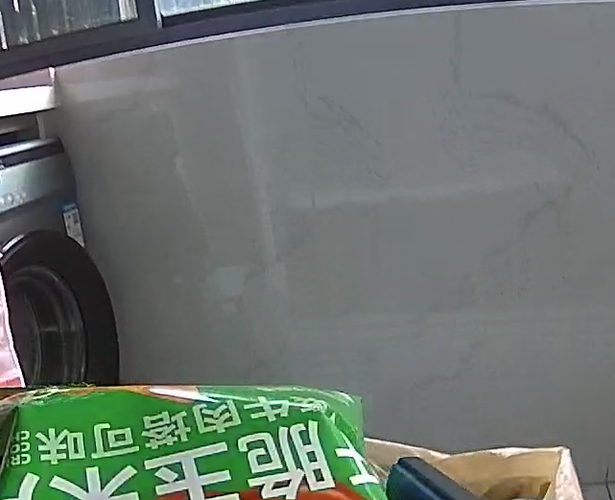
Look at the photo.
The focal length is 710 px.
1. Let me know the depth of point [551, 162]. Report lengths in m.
1.29 metres.
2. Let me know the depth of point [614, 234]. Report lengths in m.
1.30 metres.
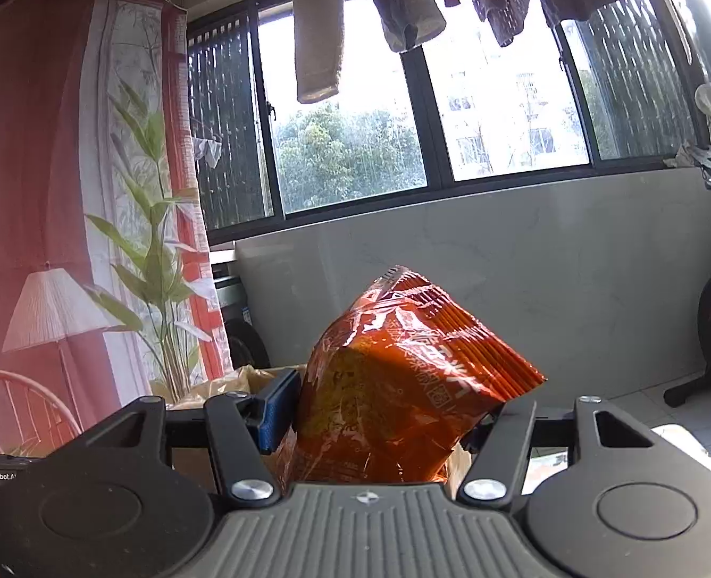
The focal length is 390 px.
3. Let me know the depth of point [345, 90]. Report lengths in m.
1.66 metres.
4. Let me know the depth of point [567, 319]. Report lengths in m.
1.48 metres.
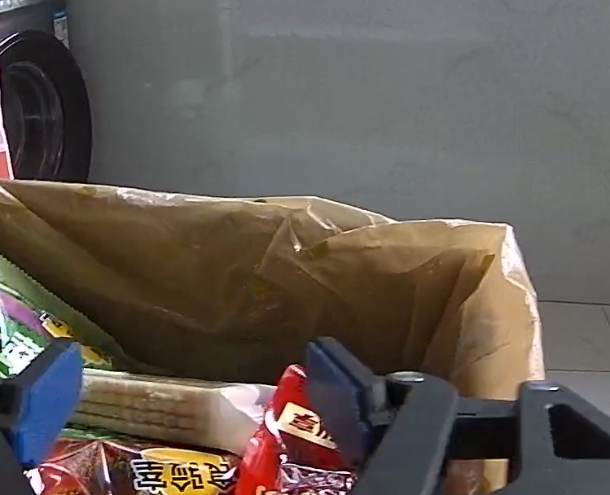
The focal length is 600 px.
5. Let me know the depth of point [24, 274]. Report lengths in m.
0.30 metres.
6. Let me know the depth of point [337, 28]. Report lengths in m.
1.27 metres.
